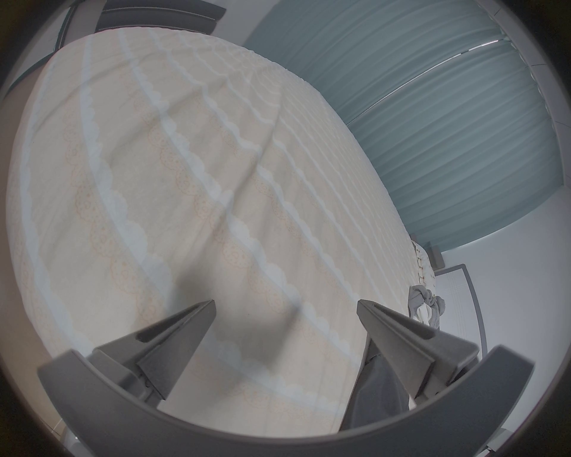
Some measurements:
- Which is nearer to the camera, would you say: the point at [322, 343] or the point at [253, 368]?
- the point at [253, 368]
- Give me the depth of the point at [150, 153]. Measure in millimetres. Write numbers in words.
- ninety-nine millimetres
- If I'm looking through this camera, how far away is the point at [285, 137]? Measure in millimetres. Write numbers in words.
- two hundred forty-nine millimetres
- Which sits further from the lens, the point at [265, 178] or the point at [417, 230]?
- the point at [417, 230]
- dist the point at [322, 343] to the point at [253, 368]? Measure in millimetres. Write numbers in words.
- eighty-seven millimetres
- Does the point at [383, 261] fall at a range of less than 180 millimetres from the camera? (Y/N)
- N
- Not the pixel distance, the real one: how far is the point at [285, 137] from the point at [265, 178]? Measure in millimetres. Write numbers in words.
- one hundred twenty-six millimetres
